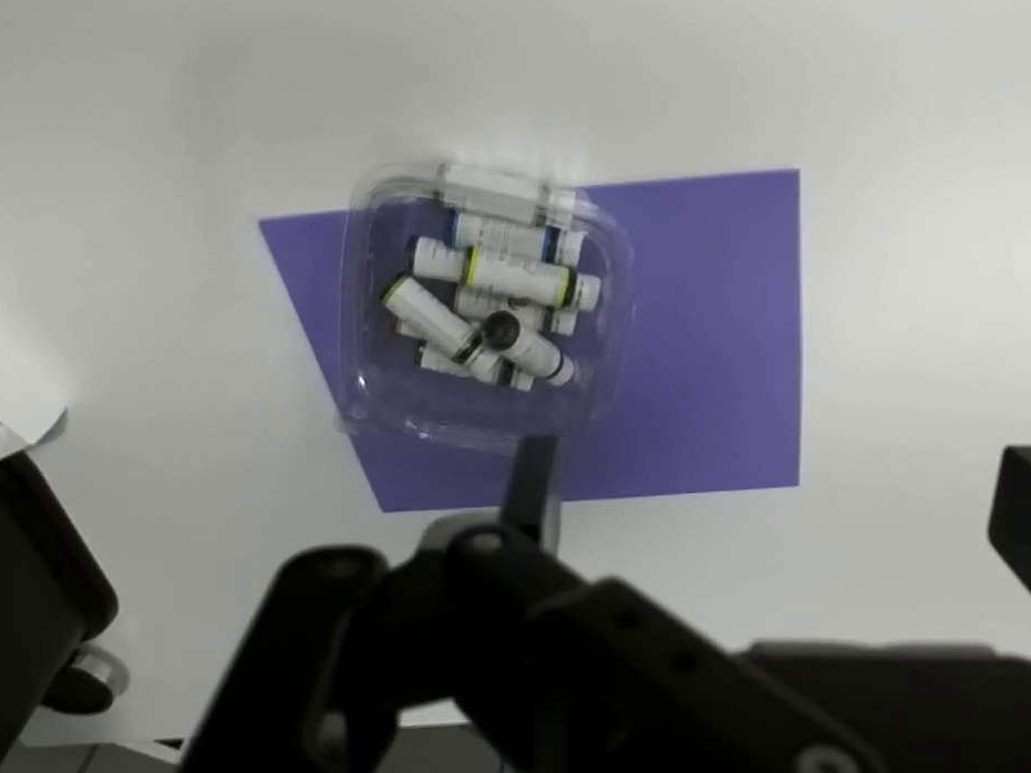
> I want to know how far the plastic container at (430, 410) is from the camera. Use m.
Roughly 0.581 metres from the viewpoint.
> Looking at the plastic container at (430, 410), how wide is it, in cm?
18.3 centimetres wide.
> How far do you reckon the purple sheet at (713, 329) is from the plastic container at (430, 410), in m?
roughly 0.211 metres
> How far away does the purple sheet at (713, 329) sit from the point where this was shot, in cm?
53.5 centimetres.
